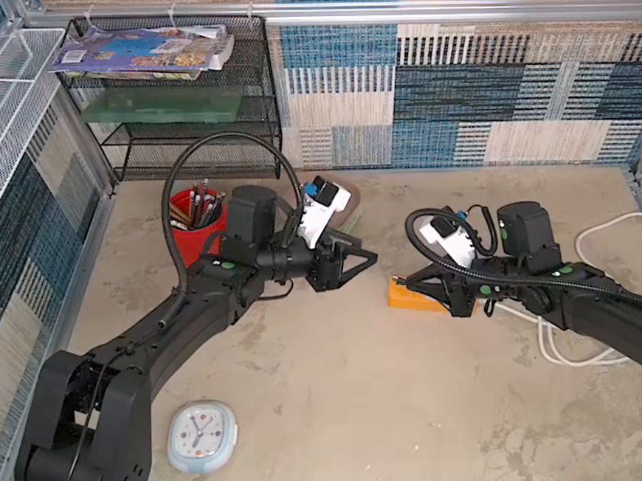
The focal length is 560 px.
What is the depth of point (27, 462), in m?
0.46
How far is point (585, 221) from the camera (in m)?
1.14
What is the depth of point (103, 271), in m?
1.08
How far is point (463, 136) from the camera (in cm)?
121.5
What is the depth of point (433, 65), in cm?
107.5
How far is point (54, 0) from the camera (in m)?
0.94
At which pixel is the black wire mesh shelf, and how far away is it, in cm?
(224, 120), 95.1 cm
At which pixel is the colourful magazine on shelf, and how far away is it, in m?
(182, 52), 0.830 m
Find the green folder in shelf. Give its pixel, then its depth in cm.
(115, 104), 100.8 cm
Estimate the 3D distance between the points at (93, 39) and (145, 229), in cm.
38.5
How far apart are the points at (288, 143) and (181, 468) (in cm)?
67.0
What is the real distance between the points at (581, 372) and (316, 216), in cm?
52.9
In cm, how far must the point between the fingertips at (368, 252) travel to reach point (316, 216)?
11.7
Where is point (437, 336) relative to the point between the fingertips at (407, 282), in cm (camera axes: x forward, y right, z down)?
12.9, 6.4, 10.6
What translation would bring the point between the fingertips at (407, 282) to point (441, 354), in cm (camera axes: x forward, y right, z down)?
10.9, 6.9, 13.4
